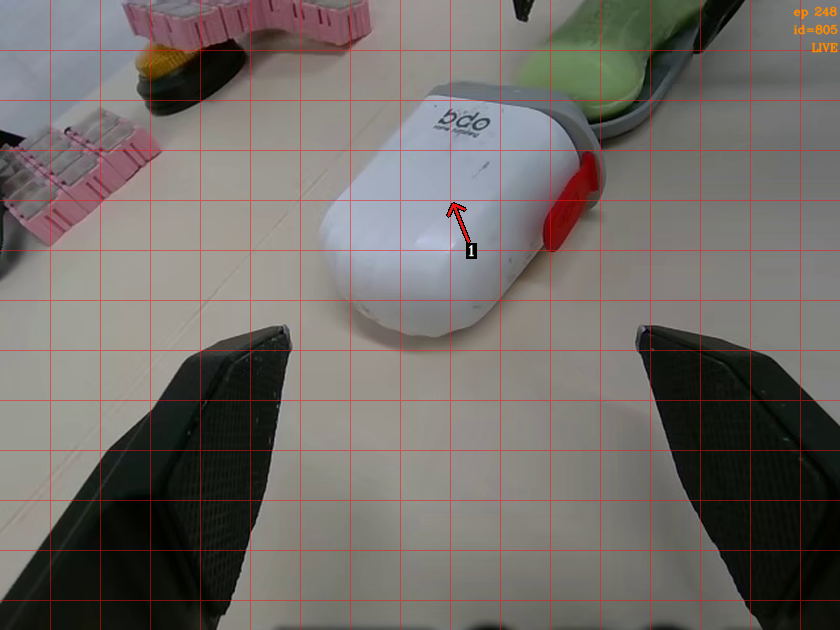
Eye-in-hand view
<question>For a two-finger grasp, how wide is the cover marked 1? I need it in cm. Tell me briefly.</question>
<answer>Around 9.0 cm across.</answer>
